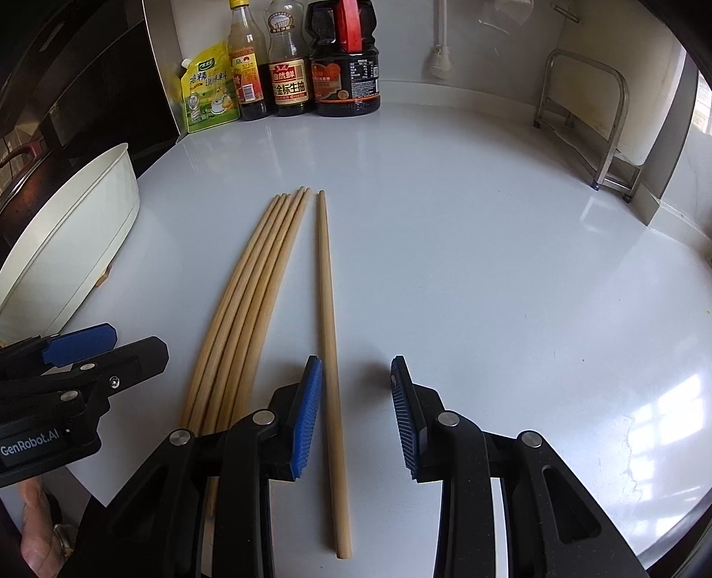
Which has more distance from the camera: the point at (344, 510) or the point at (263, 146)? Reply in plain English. Between the point at (263, 146) and the point at (344, 510), the more distant from the lens is the point at (263, 146).
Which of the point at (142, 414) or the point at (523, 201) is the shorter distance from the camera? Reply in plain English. Of the point at (142, 414) and the point at (523, 201), nearest the camera position is the point at (142, 414).
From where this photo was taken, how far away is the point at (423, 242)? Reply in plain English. In camera coordinates, the point at (423, 242) has a depth of 180 millimetres.
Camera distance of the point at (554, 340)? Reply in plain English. From the look of it, the point at (554, 340) is 131 millimetres from the camera.
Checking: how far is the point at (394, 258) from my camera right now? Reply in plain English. From the lens, the point at (394, 258) is about 173 millimetres away.
